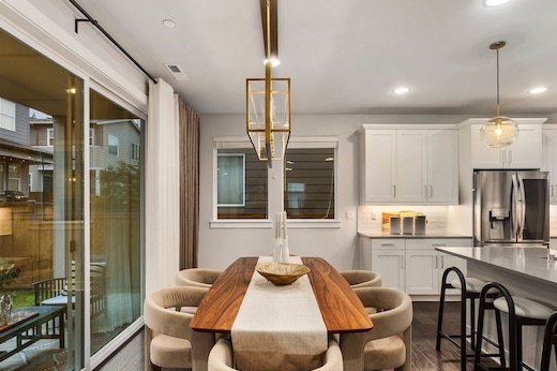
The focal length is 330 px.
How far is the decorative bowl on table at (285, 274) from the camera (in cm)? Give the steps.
Endpoints: (255, 269), (308, 272)
True size ~ 36.3 cm
Apparent size = sqrt((308 - 255)**2 + (272 - 269)**2) = 53 px
Distance = focal length * true size / apparent size = 330 * 36.3 / 53 = 226.0 cm
